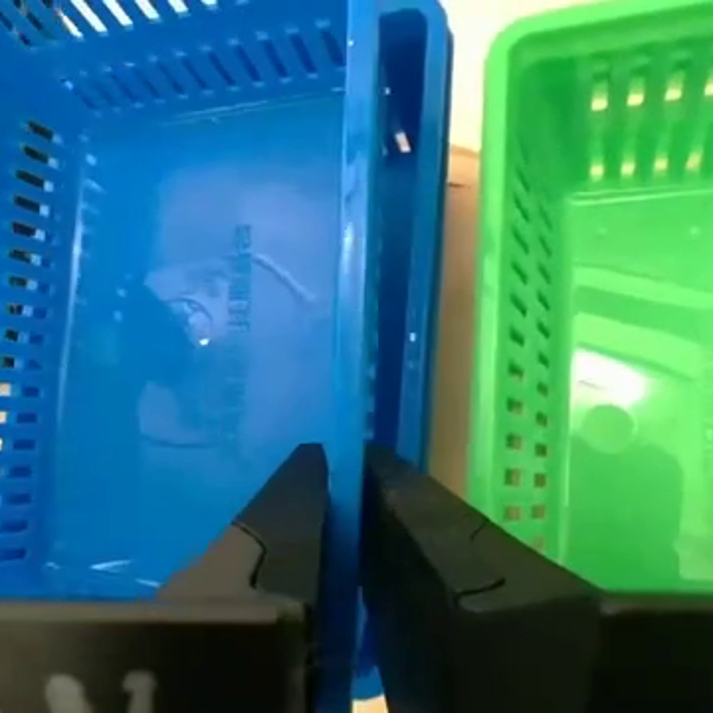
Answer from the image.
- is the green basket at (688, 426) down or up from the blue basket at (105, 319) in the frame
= down
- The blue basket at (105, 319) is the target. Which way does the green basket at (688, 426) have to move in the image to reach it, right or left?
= left
